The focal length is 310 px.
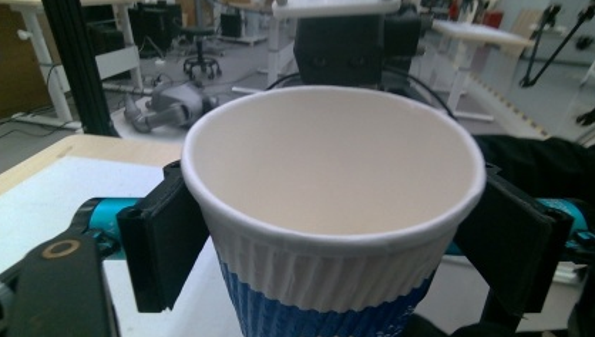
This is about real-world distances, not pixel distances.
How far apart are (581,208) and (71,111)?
2.510 m

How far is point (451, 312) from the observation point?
3.532ft

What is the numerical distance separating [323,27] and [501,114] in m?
3.113

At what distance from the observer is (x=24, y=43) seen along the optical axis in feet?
6.651

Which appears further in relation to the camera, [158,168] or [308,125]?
[158,168]

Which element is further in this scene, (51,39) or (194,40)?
(194,40)

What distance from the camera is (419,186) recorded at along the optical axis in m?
0.093

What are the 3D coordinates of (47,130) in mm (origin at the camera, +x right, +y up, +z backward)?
(-1568, 241, -1931)

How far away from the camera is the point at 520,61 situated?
14.412 feet

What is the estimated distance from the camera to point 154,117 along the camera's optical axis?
190.8cm

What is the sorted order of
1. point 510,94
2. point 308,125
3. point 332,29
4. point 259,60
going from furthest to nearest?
point 259,60
point 510,94
point 332,29
point 308,125

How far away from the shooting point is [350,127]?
0.362ft

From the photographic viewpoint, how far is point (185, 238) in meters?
0.080

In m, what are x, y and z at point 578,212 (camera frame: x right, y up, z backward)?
(0.076, -0.012, -0.082)

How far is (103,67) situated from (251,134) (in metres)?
2.514

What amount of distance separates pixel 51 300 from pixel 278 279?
39mm

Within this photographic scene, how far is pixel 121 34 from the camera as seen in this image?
2.522 metres

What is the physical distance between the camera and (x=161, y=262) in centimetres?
7.2

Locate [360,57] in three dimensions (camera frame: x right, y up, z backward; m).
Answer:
(0.029, 0.050, -0.139)

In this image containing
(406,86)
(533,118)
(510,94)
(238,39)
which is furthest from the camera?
(238,39)

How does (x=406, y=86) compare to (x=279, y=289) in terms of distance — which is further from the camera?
(x=406, y=86)

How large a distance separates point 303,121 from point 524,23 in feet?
15.974

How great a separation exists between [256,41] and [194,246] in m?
4.839
